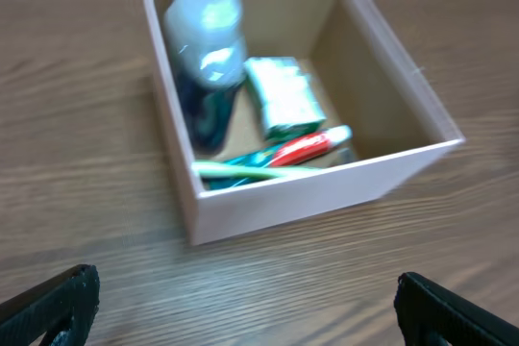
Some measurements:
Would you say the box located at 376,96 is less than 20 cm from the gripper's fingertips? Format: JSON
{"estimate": false}
